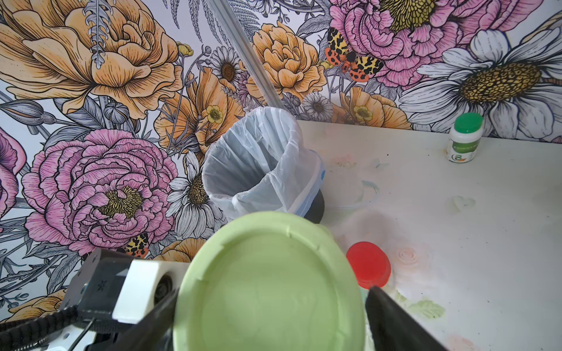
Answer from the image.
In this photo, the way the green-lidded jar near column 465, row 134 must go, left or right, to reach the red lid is left.
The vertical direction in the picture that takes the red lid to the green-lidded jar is up.
